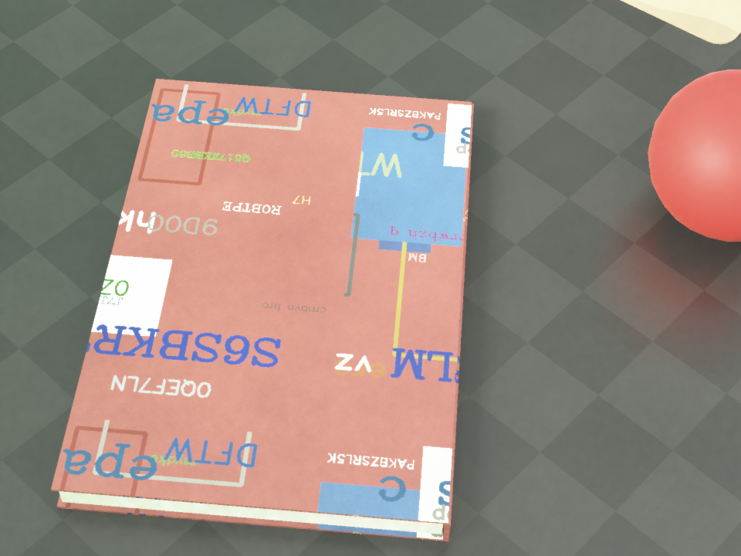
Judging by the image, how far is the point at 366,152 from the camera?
0.570 meters

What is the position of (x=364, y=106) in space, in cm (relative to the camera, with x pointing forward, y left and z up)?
(58.7, 0.2, 7.3)

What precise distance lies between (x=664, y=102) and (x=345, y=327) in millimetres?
194

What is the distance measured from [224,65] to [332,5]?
6.3 centimetres

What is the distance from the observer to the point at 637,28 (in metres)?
0.639

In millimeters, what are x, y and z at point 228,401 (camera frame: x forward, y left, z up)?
(495, 51, -44)

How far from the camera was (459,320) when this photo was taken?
0.520 meters

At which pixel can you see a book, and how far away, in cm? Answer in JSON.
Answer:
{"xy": [280, 315], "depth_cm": 51.9}

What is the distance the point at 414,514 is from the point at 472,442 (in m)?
0.045

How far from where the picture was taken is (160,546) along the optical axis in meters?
0.475

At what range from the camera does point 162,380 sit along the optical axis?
500mm

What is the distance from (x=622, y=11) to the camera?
2.120 ft

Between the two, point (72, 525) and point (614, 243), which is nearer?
point (72, 525)

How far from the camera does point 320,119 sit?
581 mm

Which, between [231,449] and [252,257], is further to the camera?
[252,257]

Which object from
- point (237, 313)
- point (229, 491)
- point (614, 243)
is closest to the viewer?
point (229, 491)

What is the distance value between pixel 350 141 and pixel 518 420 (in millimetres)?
142

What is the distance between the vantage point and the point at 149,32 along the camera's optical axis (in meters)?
0.632
